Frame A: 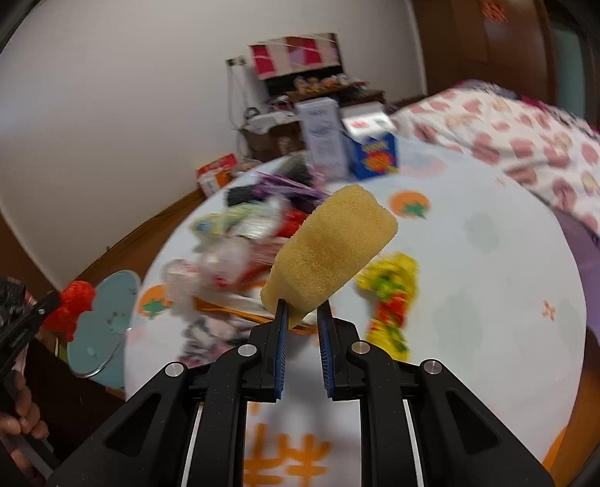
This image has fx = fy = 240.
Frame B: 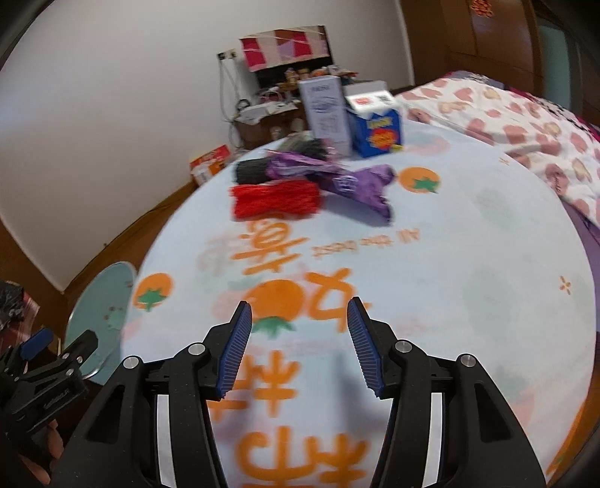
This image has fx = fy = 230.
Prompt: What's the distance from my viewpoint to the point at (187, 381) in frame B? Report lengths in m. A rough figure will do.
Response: Approx. 0.06 metres

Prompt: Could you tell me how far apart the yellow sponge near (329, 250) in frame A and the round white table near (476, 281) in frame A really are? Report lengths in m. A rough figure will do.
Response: Approx. 0.18 metres

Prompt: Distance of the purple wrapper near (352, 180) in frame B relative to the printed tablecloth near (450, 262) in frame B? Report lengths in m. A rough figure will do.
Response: Approx. 0.12 metres

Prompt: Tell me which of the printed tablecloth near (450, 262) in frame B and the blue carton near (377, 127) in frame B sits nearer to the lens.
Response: The printed tablecloth

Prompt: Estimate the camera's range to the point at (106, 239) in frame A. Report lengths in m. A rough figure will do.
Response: Approx. 1.65 metres

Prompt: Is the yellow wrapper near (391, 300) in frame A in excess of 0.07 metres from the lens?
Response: Yep

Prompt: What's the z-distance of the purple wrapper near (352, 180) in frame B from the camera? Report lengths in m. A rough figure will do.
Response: Approx. 0.22 metres

